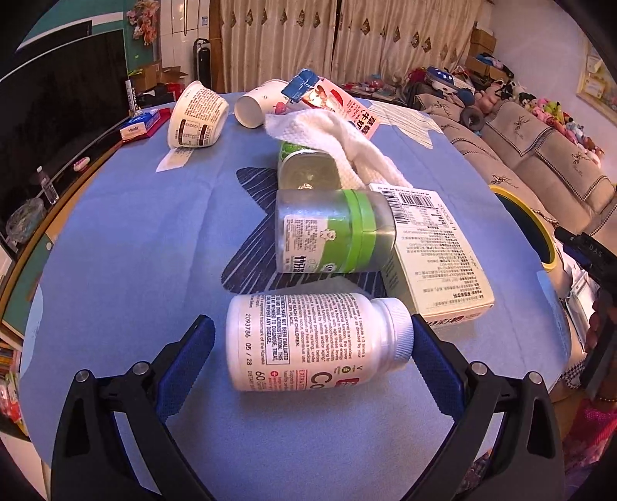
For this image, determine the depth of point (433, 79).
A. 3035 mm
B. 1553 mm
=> B.
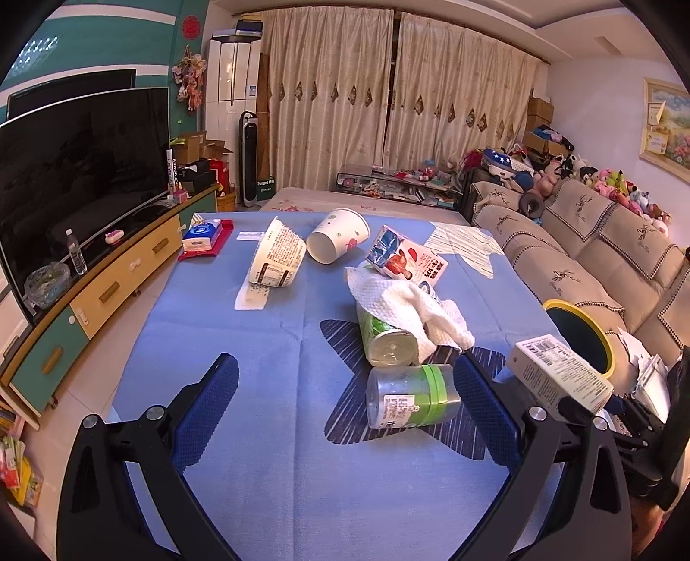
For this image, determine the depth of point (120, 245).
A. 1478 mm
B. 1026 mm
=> B.
